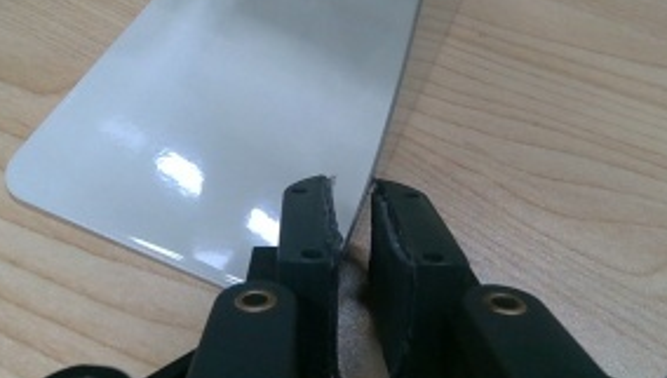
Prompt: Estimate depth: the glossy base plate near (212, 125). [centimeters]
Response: Maybe 13.3 centimeters.

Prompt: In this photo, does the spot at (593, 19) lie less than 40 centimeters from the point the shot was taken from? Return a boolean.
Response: True

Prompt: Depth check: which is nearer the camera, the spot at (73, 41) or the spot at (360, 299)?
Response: The closer one is the spot at (360, 299).

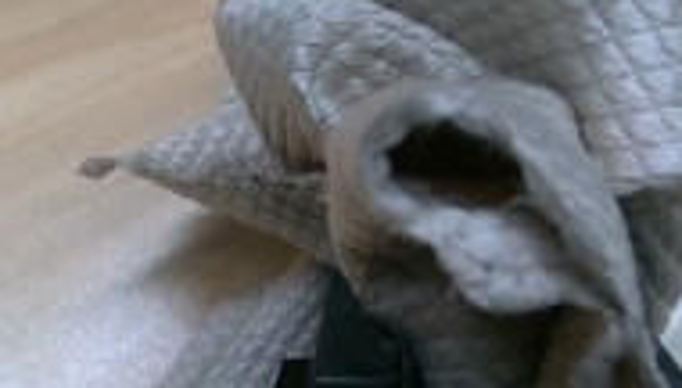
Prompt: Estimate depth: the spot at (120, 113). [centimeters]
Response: Maybe 14.2 centimeters.

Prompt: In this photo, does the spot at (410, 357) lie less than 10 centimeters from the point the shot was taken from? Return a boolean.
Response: True

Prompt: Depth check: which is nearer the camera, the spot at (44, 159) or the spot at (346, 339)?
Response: The closer one is the spot at (346, 339).

